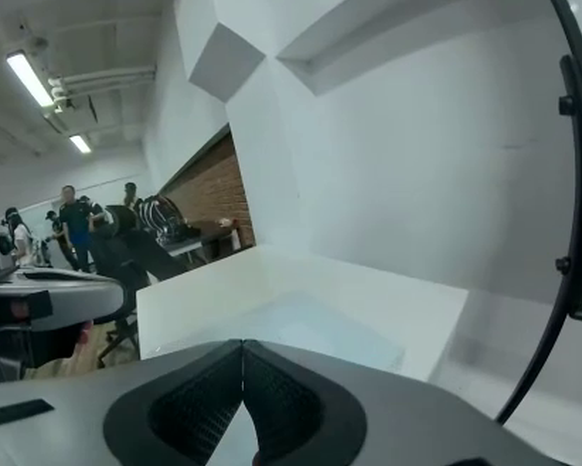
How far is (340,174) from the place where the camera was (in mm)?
821

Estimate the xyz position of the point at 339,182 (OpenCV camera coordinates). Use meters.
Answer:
(0.191, -0.199, 0.836)

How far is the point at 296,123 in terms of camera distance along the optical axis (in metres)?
0.712

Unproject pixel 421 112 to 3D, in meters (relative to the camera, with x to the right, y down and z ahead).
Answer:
(0.376, -0.331, 0.530)

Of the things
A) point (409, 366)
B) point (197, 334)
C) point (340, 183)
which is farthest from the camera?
point (340, 183)

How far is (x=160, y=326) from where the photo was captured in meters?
0.448

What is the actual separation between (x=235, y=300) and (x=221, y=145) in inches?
52.73

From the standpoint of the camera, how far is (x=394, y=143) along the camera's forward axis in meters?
0.626

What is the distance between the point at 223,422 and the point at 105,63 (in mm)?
3541

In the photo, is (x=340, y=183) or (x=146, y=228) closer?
(x=340, y=183)

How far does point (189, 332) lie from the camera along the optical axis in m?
0.428

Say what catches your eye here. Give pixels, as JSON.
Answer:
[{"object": "pale slab", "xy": [316, 327]}]

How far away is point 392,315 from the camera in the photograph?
0.409m

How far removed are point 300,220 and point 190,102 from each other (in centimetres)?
140.0

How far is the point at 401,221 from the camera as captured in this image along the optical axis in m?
0.697

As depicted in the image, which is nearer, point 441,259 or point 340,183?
point 441,259

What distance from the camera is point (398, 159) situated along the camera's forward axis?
634 millimetres

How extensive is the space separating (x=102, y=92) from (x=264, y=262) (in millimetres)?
3639
